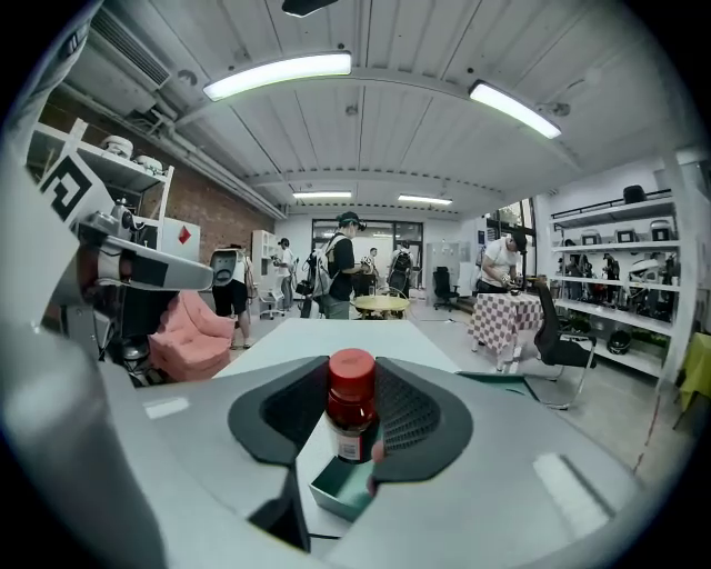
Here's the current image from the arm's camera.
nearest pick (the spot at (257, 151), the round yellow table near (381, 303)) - the round yellow table near (381, 303)
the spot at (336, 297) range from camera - 1.5 m
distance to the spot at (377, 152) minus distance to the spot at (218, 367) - 1.3 m
